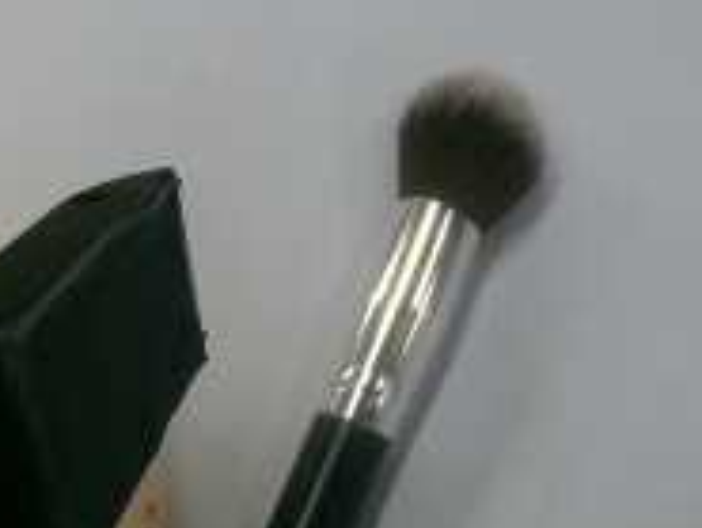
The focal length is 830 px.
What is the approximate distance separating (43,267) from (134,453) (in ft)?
0.075

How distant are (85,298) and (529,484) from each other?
0.114m

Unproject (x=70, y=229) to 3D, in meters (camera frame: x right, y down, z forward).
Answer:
(-0.029, -0.003, 0.091)

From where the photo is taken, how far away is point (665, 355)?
6.92 inches

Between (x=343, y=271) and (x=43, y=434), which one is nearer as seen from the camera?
(x=43, y=434)

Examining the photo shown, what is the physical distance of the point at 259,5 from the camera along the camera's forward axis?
0.239 m

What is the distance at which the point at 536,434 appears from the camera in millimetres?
172

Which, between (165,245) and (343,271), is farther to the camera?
(343,271)

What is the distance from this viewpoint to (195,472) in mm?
181

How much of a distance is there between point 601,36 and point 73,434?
0.182m

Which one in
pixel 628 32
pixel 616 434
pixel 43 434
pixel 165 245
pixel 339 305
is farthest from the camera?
pixel 628 32

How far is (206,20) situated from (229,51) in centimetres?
1.4

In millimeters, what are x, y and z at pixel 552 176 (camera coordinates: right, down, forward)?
(50, -21, 200)

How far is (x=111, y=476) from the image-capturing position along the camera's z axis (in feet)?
0.284

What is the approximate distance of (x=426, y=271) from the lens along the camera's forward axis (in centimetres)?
17.6

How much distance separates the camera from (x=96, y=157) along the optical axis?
22.3cm

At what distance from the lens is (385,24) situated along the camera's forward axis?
22.9 centimetres

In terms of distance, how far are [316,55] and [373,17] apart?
0.77 inches

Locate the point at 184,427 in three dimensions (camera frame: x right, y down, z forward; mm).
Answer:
(-36, 36, 186)

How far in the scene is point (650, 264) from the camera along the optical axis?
7.31 inches

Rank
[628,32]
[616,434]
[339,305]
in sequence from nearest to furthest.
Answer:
[616,434], [339,305], [628,32]

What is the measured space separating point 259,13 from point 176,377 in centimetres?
16.0

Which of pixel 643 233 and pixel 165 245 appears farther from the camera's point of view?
pixel 643 233
